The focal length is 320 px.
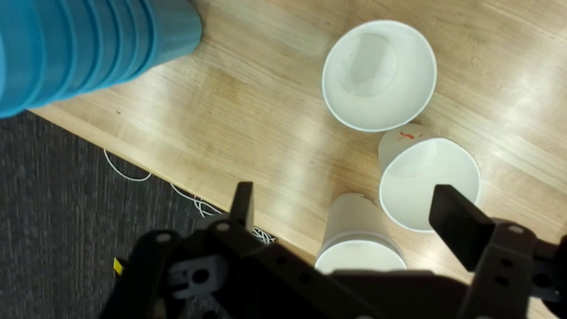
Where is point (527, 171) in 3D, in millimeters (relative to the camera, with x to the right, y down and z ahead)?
(244, 12, 326)

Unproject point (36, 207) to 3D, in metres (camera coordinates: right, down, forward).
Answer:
(-1.314, 0.254, 1.726)

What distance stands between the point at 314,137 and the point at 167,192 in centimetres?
135.4

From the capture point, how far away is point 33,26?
0.433 ft

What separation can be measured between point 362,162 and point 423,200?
74 millimetres

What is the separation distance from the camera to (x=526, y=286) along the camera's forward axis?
82mm

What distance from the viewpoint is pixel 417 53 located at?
0.246 m

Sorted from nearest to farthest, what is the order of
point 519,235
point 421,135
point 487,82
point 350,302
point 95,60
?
point 350,302
point 519,235
point 95,60
point 421,135
point 487,82

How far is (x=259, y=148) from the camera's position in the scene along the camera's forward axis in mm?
361

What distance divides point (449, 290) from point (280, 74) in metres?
0.272

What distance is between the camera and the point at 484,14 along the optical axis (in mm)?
282

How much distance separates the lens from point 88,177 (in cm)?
159.7

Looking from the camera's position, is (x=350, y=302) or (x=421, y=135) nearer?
(x=350, y=302)

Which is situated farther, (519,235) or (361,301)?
(519,235)

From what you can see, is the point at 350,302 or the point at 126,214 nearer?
the point at 350,302

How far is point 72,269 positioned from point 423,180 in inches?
83.32

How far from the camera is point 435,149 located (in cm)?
32.6

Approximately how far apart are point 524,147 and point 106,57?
0.363 metres

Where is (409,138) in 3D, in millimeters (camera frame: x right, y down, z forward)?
(103, -17, 266)

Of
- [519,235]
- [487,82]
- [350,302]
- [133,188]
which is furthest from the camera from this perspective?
[133,188]

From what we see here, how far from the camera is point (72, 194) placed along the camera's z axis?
1.654 m

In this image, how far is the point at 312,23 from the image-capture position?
0.999 ft

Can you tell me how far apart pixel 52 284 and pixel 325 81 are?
7.635 feet
